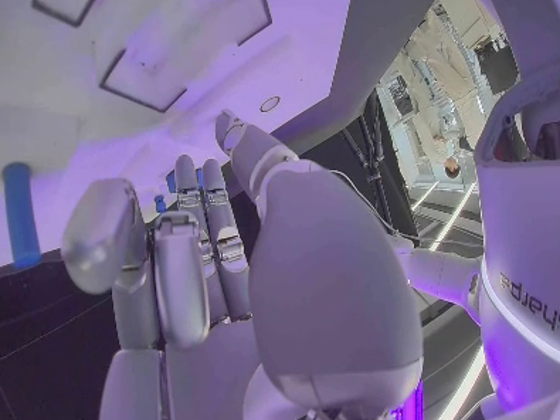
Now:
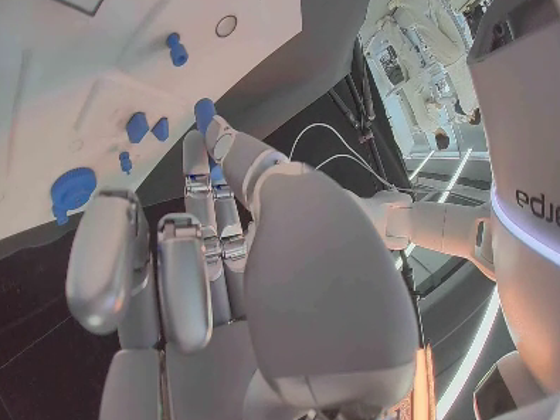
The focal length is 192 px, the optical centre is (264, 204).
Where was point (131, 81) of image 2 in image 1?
[178, 145]
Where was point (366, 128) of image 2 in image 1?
[374, 168]
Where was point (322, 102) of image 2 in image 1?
[334, 140]
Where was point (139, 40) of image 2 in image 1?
[193, 116]
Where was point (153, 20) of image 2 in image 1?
[209, 101]
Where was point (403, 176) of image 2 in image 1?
[407, 211]
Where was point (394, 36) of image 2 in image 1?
[405, 67]
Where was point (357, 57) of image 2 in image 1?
[372, 101]
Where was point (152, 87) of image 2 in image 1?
[195, 148]
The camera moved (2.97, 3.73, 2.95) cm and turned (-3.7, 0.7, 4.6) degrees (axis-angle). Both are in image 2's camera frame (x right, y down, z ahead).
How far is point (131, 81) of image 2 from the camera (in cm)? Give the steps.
Same point in image 1: (178, 145)
Lens distortion: too large to triangulate
Depth ≈ 12.7 cm
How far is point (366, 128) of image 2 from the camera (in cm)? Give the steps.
Same point in image 1: (374, 168)
Lens distortion: too large to triangulate
Depth ≈ 62.8 cm
